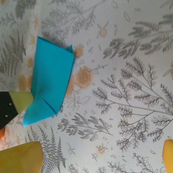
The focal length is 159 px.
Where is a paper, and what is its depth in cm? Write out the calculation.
Position in the image: (49, 86)
Edges: (43, 119), (56, 45)
Apparent span = sqrt((56 - 43)^2 + (119 - 45)^2) = 75 px
Physical span ≈ 12.9 cm
Distance = focal length * physical span / apparent span = 159 * 12.9 / 75 = 27.3 cm
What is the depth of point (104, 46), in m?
0.20
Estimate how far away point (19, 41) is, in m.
0.34
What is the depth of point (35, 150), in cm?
8.3
